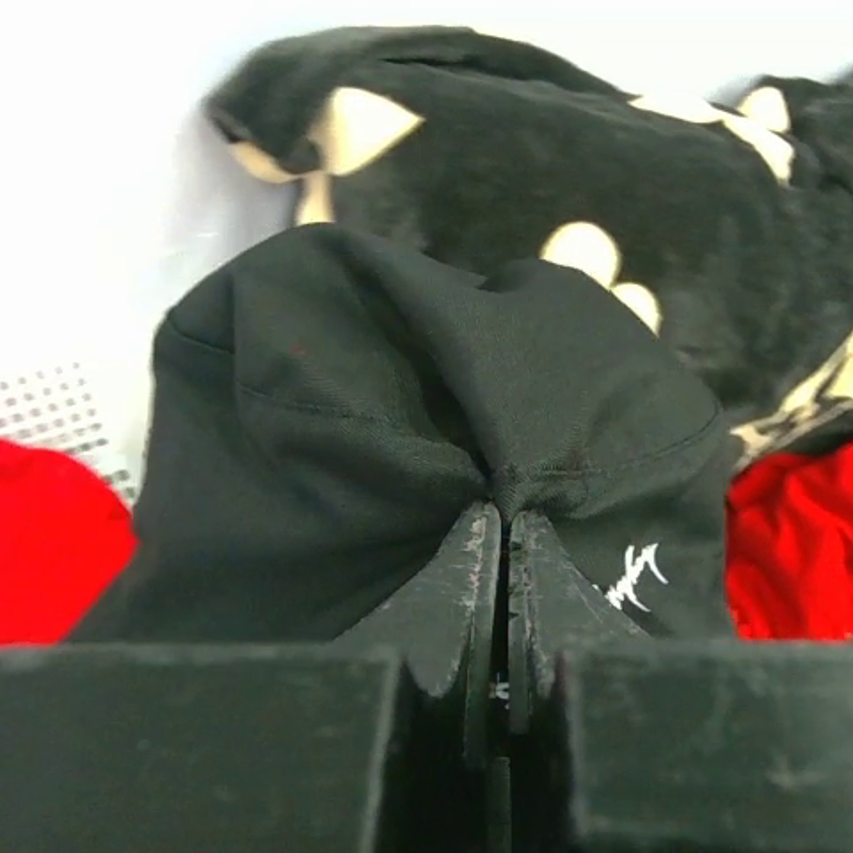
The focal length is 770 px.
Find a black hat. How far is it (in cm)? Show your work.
Location: (391, 390)
Opposite edges: (151, 433), (725, 433)
Span in pixels = 725 − 151 = 574 px
Physical span ≈ 12.7 cm
Depth = focal length × physical span ÷ span in pixels = 770 × 12.7 ÷ 574 = 17.0 cm
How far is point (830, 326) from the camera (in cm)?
53.6
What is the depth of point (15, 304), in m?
0.459
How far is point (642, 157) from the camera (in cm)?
46.2
